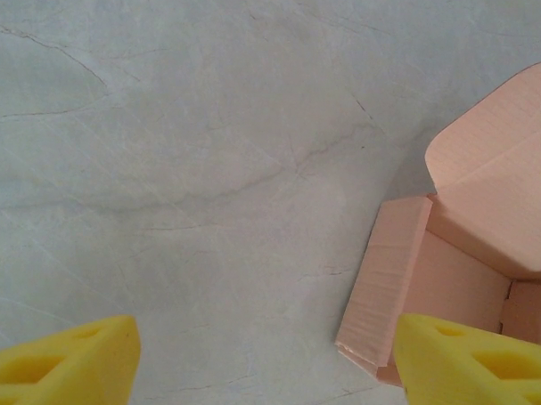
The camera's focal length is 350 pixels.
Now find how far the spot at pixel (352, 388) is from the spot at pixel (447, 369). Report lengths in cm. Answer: ~18.7 centimetres
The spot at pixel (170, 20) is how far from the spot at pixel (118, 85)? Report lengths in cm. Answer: ~4.8 centimetres
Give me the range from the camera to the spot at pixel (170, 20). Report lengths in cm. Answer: ~19.4 centimetres
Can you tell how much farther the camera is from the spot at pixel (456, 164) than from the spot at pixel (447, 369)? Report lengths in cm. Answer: ~12.2 centimetres
